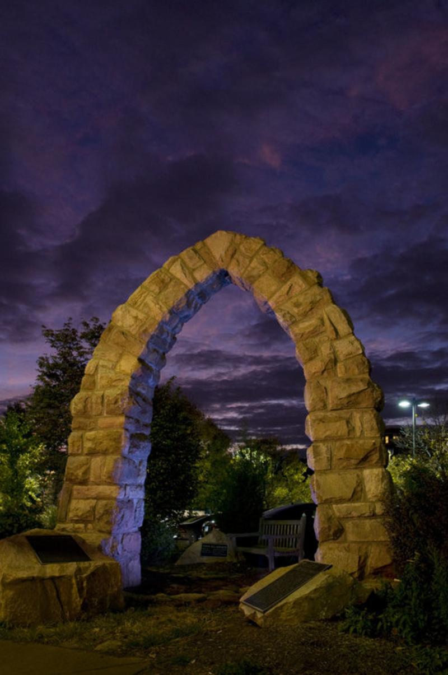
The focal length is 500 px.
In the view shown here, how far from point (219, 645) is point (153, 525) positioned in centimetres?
611

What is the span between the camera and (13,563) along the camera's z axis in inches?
178

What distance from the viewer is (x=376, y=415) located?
5723mm

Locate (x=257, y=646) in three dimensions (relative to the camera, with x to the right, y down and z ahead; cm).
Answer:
(25, 223, 365)

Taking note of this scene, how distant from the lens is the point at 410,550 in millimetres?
4730

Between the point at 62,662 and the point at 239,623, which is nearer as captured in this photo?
the point at 62,662

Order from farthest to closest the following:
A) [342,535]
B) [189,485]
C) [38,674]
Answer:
1. [189,485]
2. [342,535]
3. [38,674]

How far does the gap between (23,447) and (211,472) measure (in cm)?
942

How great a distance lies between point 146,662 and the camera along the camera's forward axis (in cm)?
340

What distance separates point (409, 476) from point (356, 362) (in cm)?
138

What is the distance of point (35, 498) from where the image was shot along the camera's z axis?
12312mm

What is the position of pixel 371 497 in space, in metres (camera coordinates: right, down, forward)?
(1.58, 1.72, 5.42)

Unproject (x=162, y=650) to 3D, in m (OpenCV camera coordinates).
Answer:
(-0.45, 2.30, 3.70)

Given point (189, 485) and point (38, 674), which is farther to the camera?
point (189, 485)

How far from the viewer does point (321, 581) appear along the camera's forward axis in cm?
428

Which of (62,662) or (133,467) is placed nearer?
(62,662)

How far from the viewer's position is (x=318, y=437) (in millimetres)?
5770

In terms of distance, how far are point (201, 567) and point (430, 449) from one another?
682 inches

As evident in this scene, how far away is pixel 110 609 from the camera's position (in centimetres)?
477

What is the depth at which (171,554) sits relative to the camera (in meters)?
10.3

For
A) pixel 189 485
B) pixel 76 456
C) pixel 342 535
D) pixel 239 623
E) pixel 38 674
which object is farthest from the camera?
pixel 189 485

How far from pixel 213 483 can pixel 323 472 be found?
11868 millimetres

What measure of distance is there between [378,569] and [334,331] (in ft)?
8.66
